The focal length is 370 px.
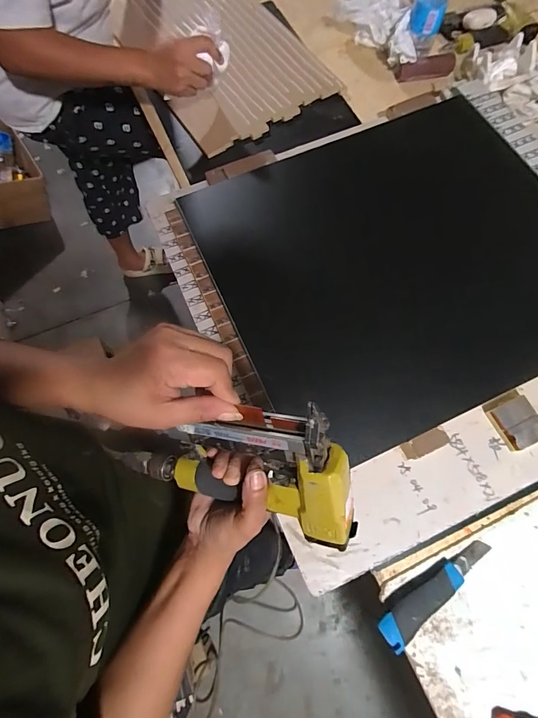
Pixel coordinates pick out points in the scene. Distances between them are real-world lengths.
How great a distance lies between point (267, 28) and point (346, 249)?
592mm

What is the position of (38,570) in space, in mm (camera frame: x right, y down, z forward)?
(-136, 125, 218)

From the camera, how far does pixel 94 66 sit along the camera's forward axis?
62.7 cm

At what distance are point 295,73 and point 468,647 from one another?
3.436 feet

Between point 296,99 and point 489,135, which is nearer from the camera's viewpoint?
point 489,135

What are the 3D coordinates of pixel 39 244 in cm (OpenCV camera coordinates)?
(-101.5, -50.7, 163.3)

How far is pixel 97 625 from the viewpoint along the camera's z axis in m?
0.236

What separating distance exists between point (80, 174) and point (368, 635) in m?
1.623

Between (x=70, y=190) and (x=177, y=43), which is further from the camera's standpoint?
(x=70, y=190)

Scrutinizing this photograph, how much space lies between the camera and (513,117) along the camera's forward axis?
2.238ft

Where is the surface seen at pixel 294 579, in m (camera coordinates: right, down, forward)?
(0.083, 0.709, 1.185)

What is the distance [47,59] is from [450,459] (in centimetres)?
88.6

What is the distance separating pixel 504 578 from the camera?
47.8 centimetres

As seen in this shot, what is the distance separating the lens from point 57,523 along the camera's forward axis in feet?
0.823

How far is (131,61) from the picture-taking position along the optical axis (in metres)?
0.624

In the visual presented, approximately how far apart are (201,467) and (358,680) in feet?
3.887

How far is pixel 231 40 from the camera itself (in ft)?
2.663

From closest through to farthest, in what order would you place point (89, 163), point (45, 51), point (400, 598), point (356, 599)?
point (400, 598)
point (45, 51)
point (89, 163)
point (356, 599)

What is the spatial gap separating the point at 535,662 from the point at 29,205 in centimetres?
196.0

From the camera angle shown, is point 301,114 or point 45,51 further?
point 301,114

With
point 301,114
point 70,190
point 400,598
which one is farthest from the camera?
point 70,190

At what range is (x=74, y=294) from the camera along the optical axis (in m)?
1.525

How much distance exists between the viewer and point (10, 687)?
184 mm
